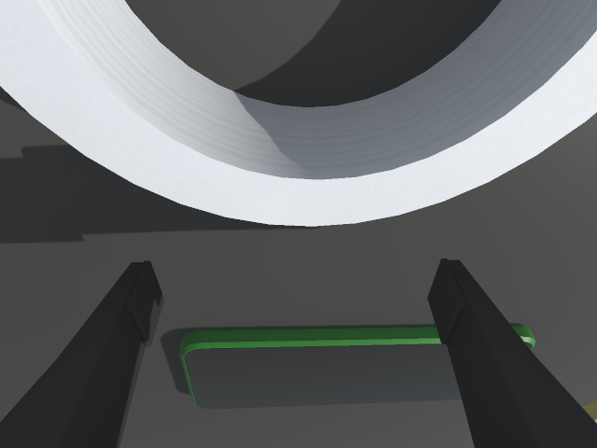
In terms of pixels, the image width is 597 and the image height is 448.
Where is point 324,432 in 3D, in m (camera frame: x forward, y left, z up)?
(0.281, -0.018, -0.147)

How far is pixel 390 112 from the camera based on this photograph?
82mm

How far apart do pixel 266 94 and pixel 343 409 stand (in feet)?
0.713

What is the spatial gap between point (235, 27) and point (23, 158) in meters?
0.059

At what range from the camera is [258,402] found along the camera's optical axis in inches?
7.98

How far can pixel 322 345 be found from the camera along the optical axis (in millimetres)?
159

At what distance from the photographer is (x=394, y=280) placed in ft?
0.467

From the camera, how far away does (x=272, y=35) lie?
7.6 cm

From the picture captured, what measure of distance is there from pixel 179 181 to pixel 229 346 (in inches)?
3.98

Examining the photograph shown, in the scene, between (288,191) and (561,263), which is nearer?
(288,191)

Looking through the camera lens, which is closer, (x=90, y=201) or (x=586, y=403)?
(x=90, y=201)

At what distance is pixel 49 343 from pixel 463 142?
6.64 inches

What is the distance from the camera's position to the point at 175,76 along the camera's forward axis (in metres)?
0.074

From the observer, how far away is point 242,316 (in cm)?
15.4

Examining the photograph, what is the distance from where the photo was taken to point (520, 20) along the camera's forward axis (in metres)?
0.069

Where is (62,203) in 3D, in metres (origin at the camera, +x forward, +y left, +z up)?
(0.104, 0.062, 0.005)
